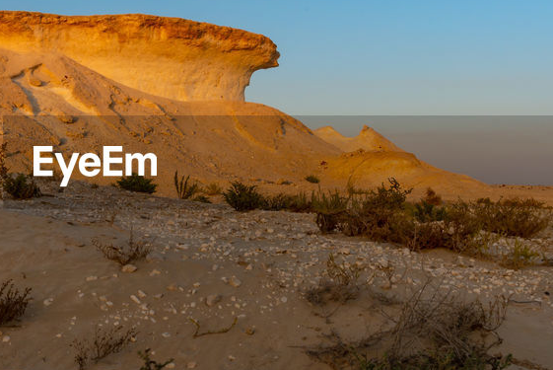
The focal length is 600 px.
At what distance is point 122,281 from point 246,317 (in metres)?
1.03

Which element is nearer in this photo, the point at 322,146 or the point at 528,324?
the point at 528,324

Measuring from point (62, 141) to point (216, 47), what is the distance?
11406 mm

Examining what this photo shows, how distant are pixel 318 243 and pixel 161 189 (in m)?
10.8

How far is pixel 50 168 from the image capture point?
16729mm

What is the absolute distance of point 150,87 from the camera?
2781cm

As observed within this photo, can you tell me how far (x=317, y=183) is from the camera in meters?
21.5

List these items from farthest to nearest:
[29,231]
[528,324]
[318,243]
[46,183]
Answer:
[46,183] > [318,243] > [29,231] > [528,324]

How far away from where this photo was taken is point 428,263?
600 centimetres

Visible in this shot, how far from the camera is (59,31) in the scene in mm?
25870

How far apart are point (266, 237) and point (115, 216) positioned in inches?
82.3

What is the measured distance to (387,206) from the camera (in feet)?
24.8

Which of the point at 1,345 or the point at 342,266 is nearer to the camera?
the point at 1,345

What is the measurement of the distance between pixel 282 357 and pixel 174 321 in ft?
2.69

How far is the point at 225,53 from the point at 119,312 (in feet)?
83.9

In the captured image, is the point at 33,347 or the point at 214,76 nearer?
the point at 33,347

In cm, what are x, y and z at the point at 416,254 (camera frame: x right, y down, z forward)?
(137, 69, 635)

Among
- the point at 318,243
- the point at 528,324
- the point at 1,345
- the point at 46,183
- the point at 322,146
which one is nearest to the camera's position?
the point at 1,345

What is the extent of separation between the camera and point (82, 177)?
1680cm

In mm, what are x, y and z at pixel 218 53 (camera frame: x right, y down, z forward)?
(-2896, -6336, 28498)

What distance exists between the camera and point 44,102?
2154cm

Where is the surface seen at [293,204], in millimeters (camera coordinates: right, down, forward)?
(224, 314, 9985)

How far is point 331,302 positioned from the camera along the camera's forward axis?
4.65 m
